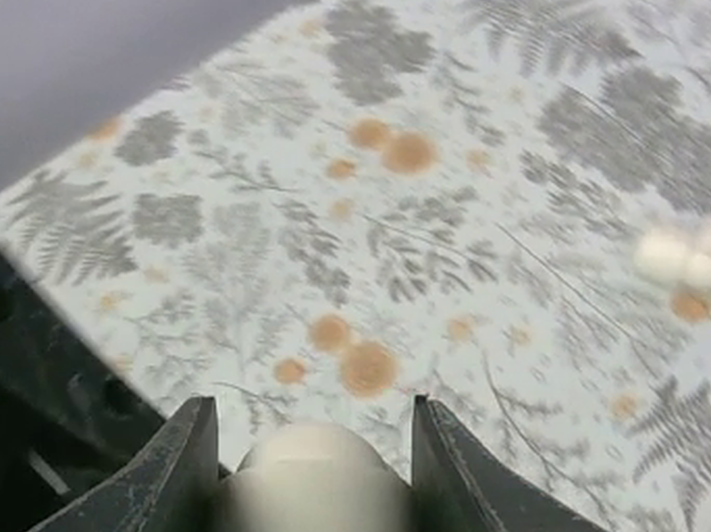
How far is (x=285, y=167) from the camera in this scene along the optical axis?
65.7 centimetres

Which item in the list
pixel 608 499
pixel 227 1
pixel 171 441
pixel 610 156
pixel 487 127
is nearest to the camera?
pixel 171 441

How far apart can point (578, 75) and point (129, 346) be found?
1.306 ft

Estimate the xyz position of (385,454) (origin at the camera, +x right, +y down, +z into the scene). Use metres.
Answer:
(0.019, 0.120, 0.512)

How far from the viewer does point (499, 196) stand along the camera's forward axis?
598 millimetres

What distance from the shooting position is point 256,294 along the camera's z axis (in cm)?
59.8

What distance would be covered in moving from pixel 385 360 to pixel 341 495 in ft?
1.41

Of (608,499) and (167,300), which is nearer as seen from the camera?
(608,499)

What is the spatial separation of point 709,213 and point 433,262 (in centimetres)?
18.7

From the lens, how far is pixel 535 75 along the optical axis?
65.1 centimetres

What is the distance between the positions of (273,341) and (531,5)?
14.03 inches

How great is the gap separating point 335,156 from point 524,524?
0.58 metres

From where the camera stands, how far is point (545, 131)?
61.9cm

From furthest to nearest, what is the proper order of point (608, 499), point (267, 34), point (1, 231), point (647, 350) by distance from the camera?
point (267, 34)
point (1, 231)
point (647, 350)
point (608, 499)

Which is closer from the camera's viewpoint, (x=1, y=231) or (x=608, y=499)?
(x=608, y=499)

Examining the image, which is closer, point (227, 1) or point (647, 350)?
point (647, 350)

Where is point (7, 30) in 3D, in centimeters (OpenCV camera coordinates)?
(-29.3, -19.8, 68.8)

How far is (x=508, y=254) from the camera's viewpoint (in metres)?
0.57

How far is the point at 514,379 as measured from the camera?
52.1 cm

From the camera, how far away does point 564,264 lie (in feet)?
1.82

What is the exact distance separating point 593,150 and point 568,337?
0.15 m

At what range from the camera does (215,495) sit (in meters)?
0.12

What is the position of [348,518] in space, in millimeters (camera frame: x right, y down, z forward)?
(-1, 37, 116)
